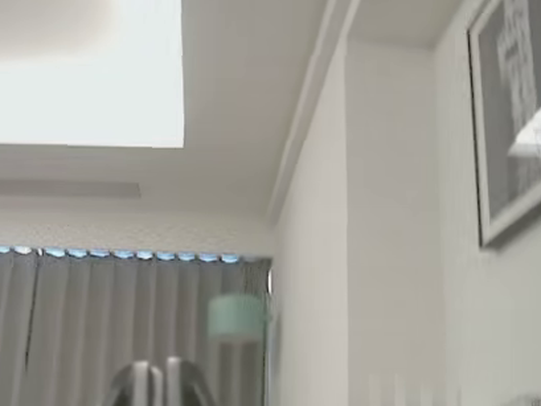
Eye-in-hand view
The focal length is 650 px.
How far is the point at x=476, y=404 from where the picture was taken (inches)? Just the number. 66.0
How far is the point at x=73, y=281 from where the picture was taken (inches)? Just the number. 149.5
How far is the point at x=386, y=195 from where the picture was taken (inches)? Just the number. 82.5
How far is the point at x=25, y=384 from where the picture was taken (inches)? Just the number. 138.2
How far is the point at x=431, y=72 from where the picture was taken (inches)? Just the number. 89.8
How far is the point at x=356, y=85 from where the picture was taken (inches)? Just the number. 88.2
